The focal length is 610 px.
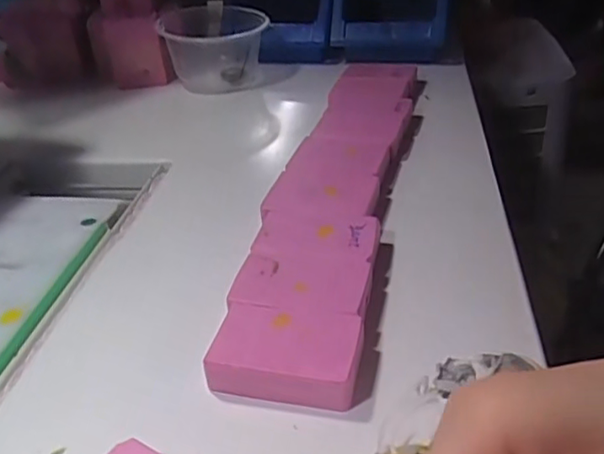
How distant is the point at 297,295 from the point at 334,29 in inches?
16.41

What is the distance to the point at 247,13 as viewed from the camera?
65.8cm

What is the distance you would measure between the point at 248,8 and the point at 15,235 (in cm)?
37.5

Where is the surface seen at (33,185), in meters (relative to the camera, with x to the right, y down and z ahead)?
(-0.225, -0.035, 0.510)

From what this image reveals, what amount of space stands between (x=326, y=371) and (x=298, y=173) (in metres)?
0.186

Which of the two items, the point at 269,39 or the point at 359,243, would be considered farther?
the point at 269,39

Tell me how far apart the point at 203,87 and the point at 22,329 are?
1.232 ft

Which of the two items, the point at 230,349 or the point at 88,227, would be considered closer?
the point at 230,349

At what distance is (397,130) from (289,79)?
215 millimetres

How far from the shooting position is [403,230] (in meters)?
0.559

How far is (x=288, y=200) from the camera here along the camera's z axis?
396mm

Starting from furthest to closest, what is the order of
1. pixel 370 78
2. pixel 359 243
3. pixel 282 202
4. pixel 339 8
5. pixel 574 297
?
1. pixel 574 297
2. pixel 339 8
3. pixel 370 78
4. pixel 282 202
5. pixel 359 243

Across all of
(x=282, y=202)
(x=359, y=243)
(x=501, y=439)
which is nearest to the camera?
(x=501, y=439)

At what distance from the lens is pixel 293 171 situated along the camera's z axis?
16.85 inches

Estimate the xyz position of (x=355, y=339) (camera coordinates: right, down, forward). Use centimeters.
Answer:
(2.5, 5.3, 28.6)

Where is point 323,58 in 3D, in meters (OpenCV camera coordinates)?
(0.023, -0.186, 0.665)

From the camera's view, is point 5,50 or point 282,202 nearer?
point 282,202

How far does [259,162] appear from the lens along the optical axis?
2.039 ft

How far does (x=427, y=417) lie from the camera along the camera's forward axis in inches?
8.25

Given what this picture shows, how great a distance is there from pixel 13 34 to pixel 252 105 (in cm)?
27.8

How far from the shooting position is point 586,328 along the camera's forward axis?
85.1 cm

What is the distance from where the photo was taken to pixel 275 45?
26.44 inches

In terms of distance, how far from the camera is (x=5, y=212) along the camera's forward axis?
1.401 feet
